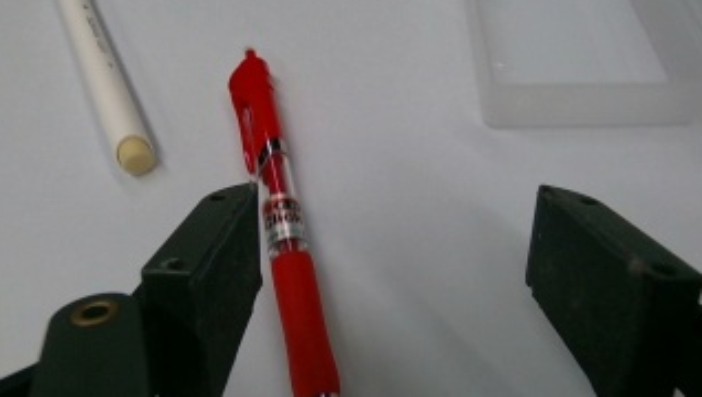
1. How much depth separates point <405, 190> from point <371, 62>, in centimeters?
Approximately 3.5 cm.
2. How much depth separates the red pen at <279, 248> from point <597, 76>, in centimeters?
Approximately 3.7 cm.
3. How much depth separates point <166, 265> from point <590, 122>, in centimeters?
Approximately 9.2 cm.
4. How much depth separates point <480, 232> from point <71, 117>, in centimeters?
Approximately 4.2 cm.
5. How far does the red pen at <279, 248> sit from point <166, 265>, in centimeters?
Approximately 6.8 cm.
